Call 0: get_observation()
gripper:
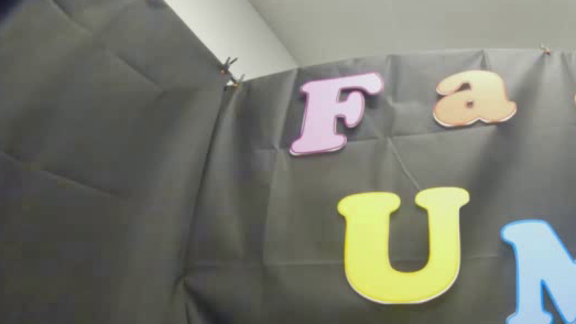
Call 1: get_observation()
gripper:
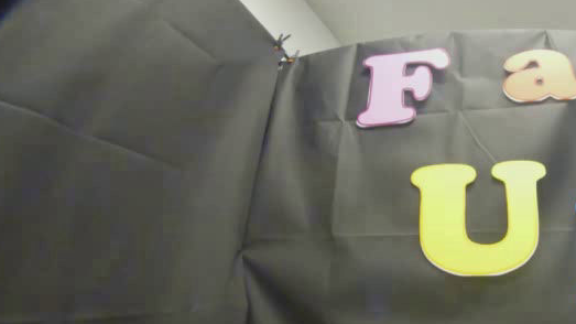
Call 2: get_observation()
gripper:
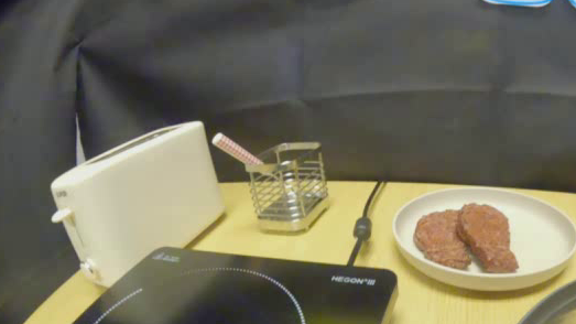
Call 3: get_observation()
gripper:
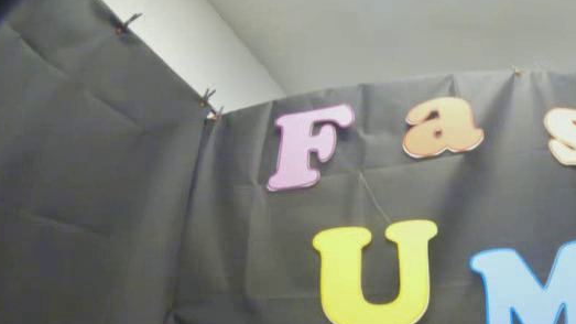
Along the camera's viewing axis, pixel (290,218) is 110.1 centimetres out.
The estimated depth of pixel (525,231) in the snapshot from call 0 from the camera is 71.7 centimetres.
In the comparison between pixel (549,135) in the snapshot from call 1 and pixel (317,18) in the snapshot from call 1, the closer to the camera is pixel (549,135) in the snapshot from call 1.
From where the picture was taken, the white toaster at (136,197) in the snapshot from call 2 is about 42.7 centimetres away.
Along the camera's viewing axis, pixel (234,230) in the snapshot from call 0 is 109.3 centimetres out.
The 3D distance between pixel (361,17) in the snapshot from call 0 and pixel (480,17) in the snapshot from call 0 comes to 94.8 centimetres.
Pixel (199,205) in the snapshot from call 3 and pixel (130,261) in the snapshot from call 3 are 36.6 centimetres apart.
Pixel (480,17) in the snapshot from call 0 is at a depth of 234.0 centimetres.
